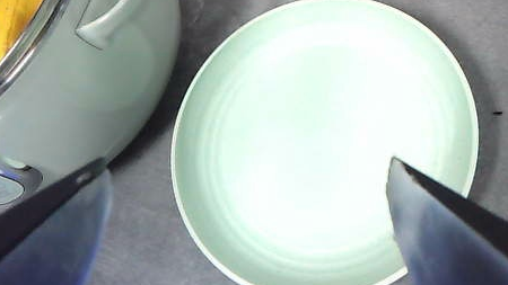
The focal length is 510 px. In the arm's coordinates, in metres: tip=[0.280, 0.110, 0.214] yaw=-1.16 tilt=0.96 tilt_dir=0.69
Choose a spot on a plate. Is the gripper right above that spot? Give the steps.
Plate: pixel (325, 143)
Going straight down, the gripper lands at: (366, 281)
Offset right in the picture ≈ -0.019 m
Offset up in the picture ≈ 0.089 m
Picture right, in the arm's axes = (cos(yaw), sin(yaw)) = (cos(-1.16), sin(-1.16)) = (0.399, -0.917)
Picture up, in the arm's axes = (-sin(yaw), cos(yaw)) = (0.917, 0.399)
Move = offset right × picture right + offset up × picture up = -0.019 × (0.399, -0.917) + 0.089 × (0.917, 0.399) = (0.074, 0.053) m
Target = tip + move = (0.280, 0.110) + (0.074, 0.053) = (0.354, 0.163) m
Length of the move = √(0.074² + 0.053²) = 0.091 m
Lined up (within 0.02 m)? 0.091 ≥ 0.02, so no
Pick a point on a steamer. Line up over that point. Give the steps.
Steamer: pixel (106, 76)
Going straight down, the gripper lands at: (366, 281)
Offset right in the picture ≈ -0.147 m
Offset up in the picture ≈ 0.124 m
Picture right, in the arm's axes = (cos(yaw), sin(yaw)) = (cos(-1.16), sin(-1.16)) = (0.399, -0.917)
Picture up, in the arm's axes = (-sin(yaw), cos(yaw)) = (0.917, 0.399)
Move = offset right × picture right + offset up × picture up = -0.147 × (0.399, -0.917) + 0.124 × (0.917, 0.399) = (0.055, 0.184) m
Target = tip + move = (0.280, 0.110) + (0.055, 0.184) = (0.335, 0.294) m
Length of the move = √(0.055² + 0.184²) = 0.192 m
Lined up to begin with (within 0.02 m)? 0.192 ≥ 0.02, so no
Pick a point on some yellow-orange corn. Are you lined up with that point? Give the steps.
Yellow-orange corn: pixel (12, 19)
Going straight down, the gripper lands at: (366, 281)
Offset right in the picture ≈ -0.240 m
Offset up in the picture ≈ 0.190 m
Picture right, in the arm's axes = (cos(yaw), sin(yaw)) = (cos(-1.16), sin(-1.16)) = (0.399, -0.917)
Picture up, in the arm's axes = (-sin(yaw), cos(yaw)) = (0.917, 0.399)
Move = offset right × picture right + offset up × picture up = -0.240 × (0.399, -0.917) + 0.190 × (0.917, 0.399) = (0.078, 0.296) m
Target = tip + move = (0.280, 0.110) + (0.078, 0.296) = (0.358, 0.406) m
Length of the move = √(0.078² + 0.296²) = 0.306 m
Lined up (within 0.02 m)? 0.306 ≥ 0.02, so no
